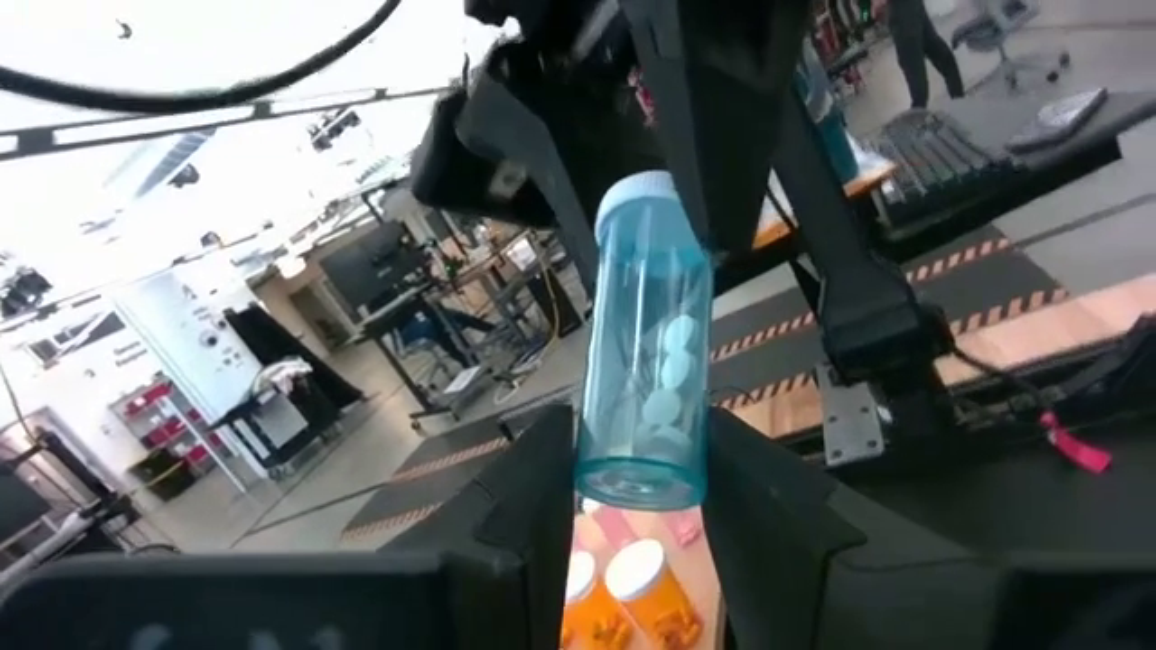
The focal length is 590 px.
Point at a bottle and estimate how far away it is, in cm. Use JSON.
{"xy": [640, 470], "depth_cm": 9.0}
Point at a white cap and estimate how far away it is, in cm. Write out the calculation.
Position in the image: (636, 566)
Endpoints: (611, 594), (659, 546)
Size in pixels = √((659 − 611)² + (594 − 546)²) = 68 px
Real size ≈ 4.6 cm
Distance from the camera = focal length × real size ÷ size in pixels = 590 × 4.6 ÷ 68 = 39.9 cm
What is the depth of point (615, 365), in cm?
9.9
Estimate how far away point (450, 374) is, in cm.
467.2
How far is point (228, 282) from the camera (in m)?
4.892
